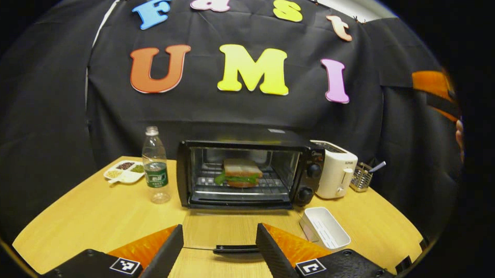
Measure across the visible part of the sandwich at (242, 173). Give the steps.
True size ≈ 10.2 cm
Edge pixels: (222, 171), (262, 175)
Size in pixels = sqrt((262 - 222)^2 + (175 - 171)^2) = 40 px
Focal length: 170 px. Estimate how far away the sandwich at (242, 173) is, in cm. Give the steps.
Distance = focal length * true size / size in pixels = 170 * 10.2 / 40 = 43.3 cm
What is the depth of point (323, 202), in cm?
41.1
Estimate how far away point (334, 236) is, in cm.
25.7
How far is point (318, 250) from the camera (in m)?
0.082
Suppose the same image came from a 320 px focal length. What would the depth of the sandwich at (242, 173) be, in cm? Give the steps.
Distance = focal length * true size / size in pixels = 320 * 10.2 / 40 = 81.6 cm
